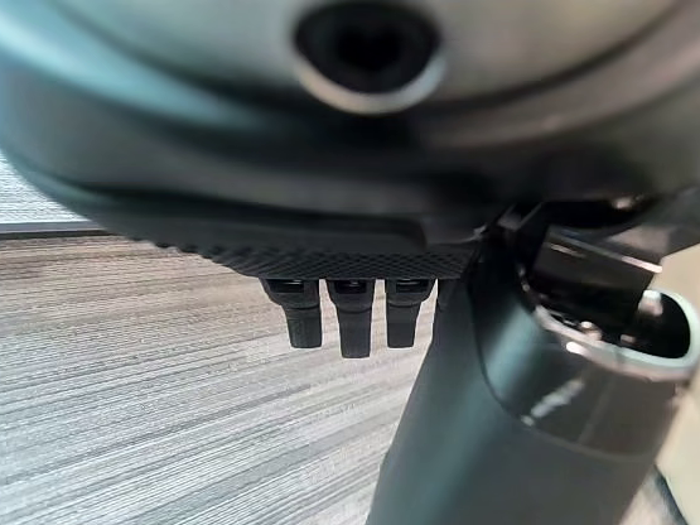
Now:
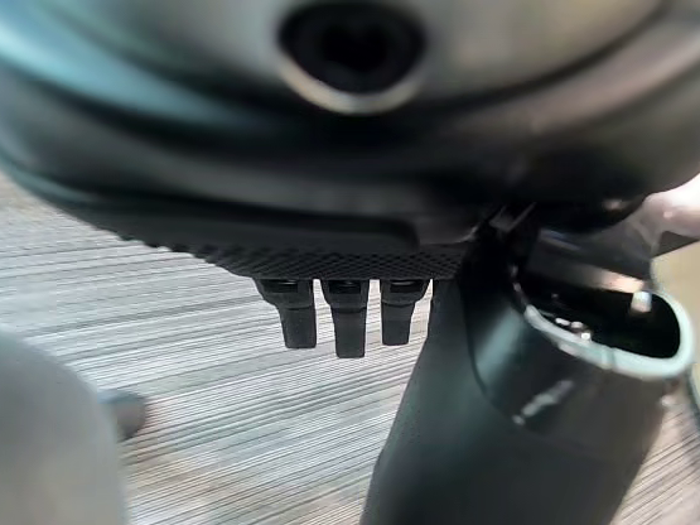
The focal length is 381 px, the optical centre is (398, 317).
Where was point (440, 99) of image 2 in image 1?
on the gripper
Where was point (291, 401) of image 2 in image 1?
[332, 483]
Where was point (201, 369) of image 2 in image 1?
[247, 468]
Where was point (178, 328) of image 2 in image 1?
[222, 433]
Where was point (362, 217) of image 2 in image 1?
on the gripper
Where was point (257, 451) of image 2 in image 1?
out of view
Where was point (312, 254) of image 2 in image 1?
on the gripper
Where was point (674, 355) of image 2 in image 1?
on the gripper
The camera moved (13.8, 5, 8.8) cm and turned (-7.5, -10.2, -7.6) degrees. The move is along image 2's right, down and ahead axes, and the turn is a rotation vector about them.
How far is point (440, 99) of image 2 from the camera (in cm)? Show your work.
Match in image 1: it moves with the camera, so can't triangulate
Depth by eye ≈ 4.7 cm
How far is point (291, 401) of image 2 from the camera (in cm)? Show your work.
Match in image 1: (332, 483)
Lens distortion: small
Corrected for the turn = (332, 483) rotated by (7.5, 10.2, 7.6) degrees = (385, 419)
Parallax in x = 385 - 291 = 94 px
Pixels from centre = 385 - 398 = -13 px
Depth = (focal length × move right - pixels from centre × move ahead) / parallax = (381 × 13.8 - (-13) × 8.8) / 94 = (5257.8 - (-114.4)) / 94 = 5372.2 / 94 = 57.2 cm
